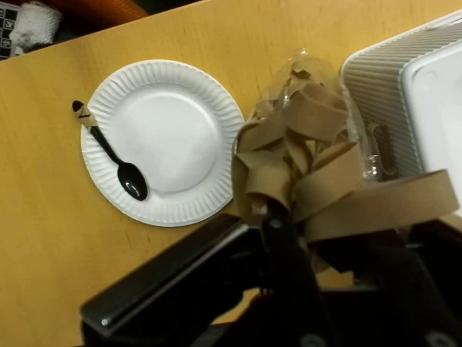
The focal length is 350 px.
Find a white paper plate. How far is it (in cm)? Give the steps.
Location: (166, 111)
Edge pixels: (147, 222), (173, 61)
Size in the image = √((173 − 147)² + (222 − 61)²) = 163 px
True size ≈ 22.1 cm
Distance = focal length × true size / size in the image = 350 × 22.1 / 163 = 47.5 cm
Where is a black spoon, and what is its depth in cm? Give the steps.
Location: (130, 176)
Edge pixels: (80, 101), (144, 198)
Size in the image = √((144 − 80)² + (198 − 101)²) = 116 px
True size ≈ 15.3 cm
Distance = focal length × true size / size in the image = 350 × 15.3 / 116 = 46.2 cm
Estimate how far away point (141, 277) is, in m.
0.099
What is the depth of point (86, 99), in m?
0.469
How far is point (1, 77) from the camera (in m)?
0.468
